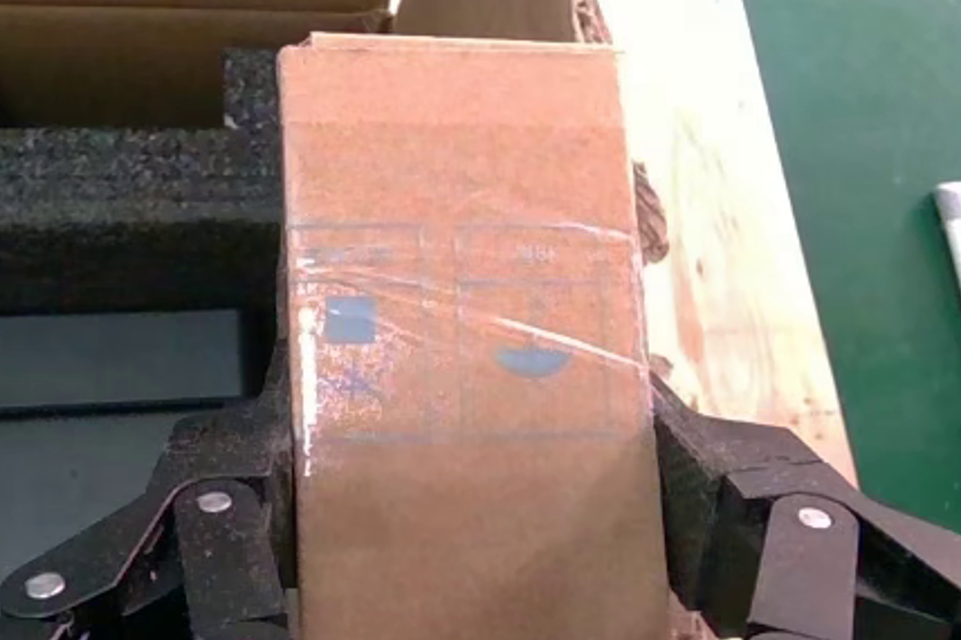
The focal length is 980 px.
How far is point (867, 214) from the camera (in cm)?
123.5
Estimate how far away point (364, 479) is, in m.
0.14
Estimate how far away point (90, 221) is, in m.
0.34
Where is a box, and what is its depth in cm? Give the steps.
Location: (468, 492)
Edges: (297, 449), (650, 418)
Span in pixels = √((650 − 297)² + (449 − 418)²) = 354 px
Actual span ≈ 5.1 cm
Distance from the camera = focal length × actual span ÷ span in pixels = 980 × 5.1 ÷ 354 = 14.1 cm
